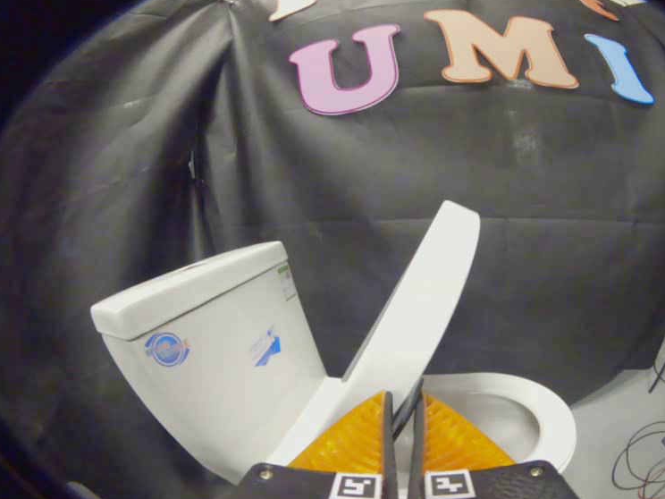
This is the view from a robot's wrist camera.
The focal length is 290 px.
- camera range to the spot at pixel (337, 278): 33in
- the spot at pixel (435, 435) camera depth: 3in
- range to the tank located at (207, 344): 13in
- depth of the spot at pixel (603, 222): 19in
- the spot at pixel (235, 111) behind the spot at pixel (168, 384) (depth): 22in
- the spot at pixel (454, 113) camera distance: 24in
